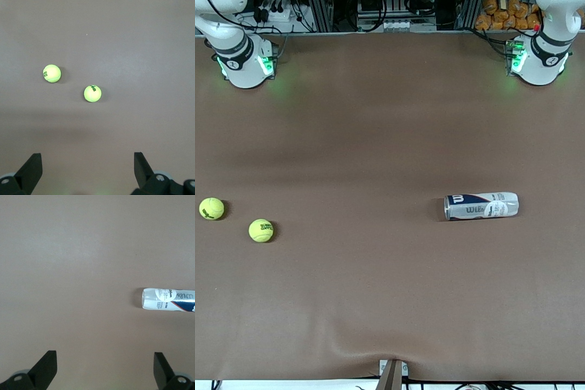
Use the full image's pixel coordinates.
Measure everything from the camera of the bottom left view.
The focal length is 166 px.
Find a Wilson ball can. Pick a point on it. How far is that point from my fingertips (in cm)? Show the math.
Where the fingertips would meet: pixel (105, 361), depth ≈ 16.4 cm
Wilson ball can: pixel (176, 300), depth ≈ 53.1 cm
Ahead = object depth - fingertip depth = 53.1 - 16.4 = 36.7 cm
Right of the fingertips ≈ 20.6 cm
Down from the fingertips ≈ -5.8 cm
Total distance = √(ahead² + right² + down²) = √(36.7² + 20.6² + (-5.8)²) = 42.5 cm
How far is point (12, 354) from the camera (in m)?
0.666
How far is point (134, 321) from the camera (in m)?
0.624
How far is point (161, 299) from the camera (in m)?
0.532
